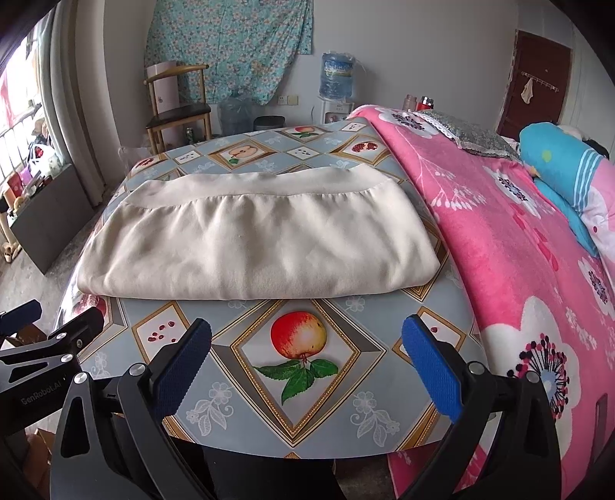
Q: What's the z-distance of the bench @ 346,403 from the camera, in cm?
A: 18.4
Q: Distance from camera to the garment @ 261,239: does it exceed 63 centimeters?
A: no
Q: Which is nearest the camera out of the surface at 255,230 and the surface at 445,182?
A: surface at 255,230
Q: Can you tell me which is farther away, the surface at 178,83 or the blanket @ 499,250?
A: surface at 178,83
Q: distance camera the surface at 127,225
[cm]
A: 29.9
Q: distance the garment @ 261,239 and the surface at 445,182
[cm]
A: 39.3
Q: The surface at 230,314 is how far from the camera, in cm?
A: 24.3
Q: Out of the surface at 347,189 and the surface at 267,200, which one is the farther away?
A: surface at 347,189
